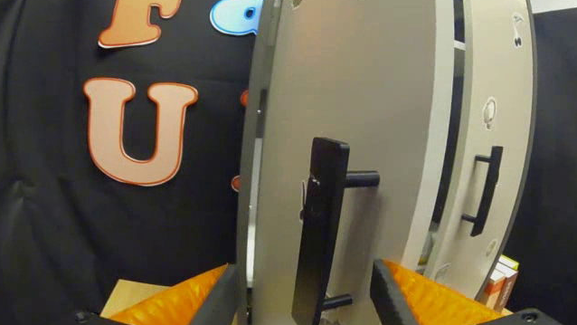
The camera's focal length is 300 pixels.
From where the picture was taken, the spot at pixel (212, 7) is about 26 inches away.
From where the picture was taken, the spot at pixel (533, 205) is about 29 inches away.
From where the picture was taken, the spot at pixel (73, 123) is about 25 inches away.
From where the picture was taken, the spot at pixel (197, 58) is about 26 inches away.
